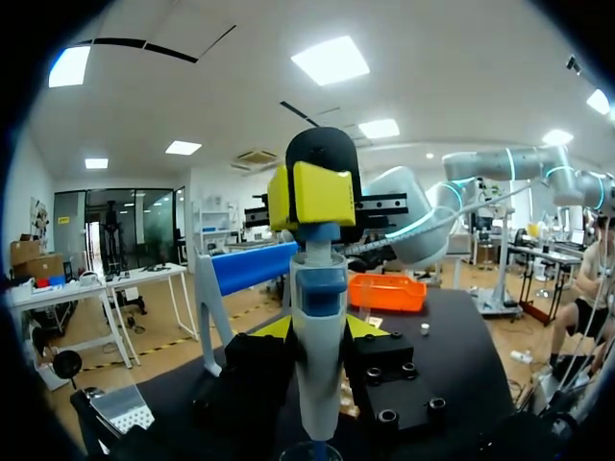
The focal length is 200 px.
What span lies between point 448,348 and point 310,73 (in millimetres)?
2297

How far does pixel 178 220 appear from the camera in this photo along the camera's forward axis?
4.94 meters

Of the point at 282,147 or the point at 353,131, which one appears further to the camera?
the point at 282,147

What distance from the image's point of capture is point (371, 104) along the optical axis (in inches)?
88.20

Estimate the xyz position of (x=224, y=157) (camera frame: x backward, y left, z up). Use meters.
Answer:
(-3.941, 2.055, 1.818)

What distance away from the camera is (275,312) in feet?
7.72

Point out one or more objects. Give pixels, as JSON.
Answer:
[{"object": "pipette", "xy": [317, 356]}]

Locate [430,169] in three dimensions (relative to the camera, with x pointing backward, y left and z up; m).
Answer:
(-4.668, -3.045, 1.897)

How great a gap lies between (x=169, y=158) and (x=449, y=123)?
537.4cm

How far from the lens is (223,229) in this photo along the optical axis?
475.4 centimetres

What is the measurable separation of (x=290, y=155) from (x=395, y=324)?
0.58m

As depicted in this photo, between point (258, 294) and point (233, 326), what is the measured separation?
1051mm

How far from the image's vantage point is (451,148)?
3235 millimetres

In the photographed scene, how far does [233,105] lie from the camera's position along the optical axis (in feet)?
6.68

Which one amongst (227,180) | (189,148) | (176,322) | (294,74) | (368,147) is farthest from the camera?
(227,180)

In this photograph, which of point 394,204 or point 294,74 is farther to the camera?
point 294,74

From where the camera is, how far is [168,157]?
3156 mm

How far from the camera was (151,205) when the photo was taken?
166.09 inches
